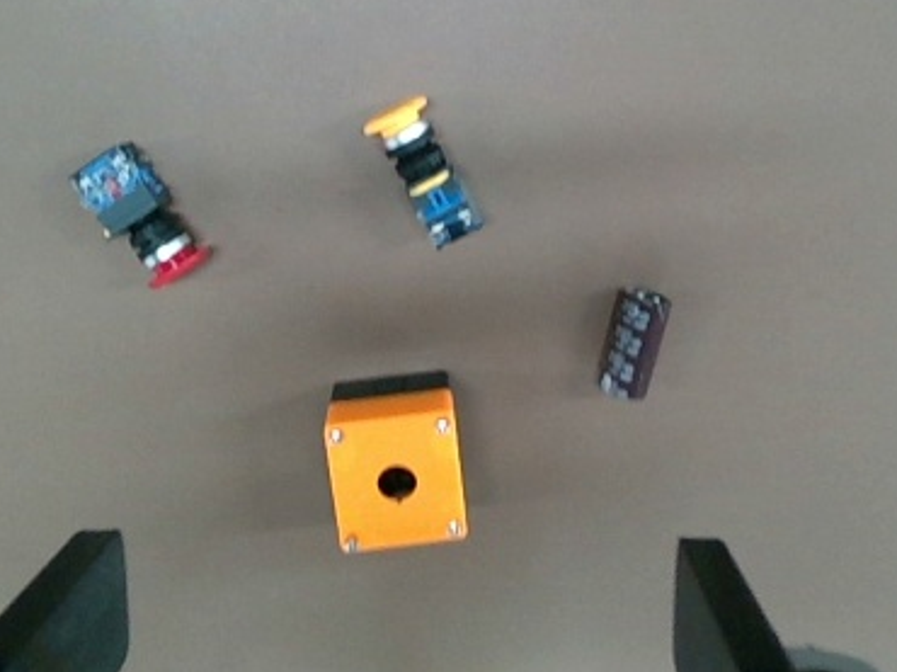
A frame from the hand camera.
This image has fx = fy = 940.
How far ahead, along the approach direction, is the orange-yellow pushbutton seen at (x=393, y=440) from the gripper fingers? Approximately 34.2 cm
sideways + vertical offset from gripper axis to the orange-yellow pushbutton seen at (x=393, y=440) Left 2.9 cm, then down 10.2 cm
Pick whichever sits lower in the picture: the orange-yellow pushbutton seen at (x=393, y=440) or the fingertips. The fingertips
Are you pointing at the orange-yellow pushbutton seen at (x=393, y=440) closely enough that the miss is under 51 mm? Nope
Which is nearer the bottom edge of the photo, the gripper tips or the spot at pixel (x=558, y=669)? The spot at pixel (x=558, y=669)
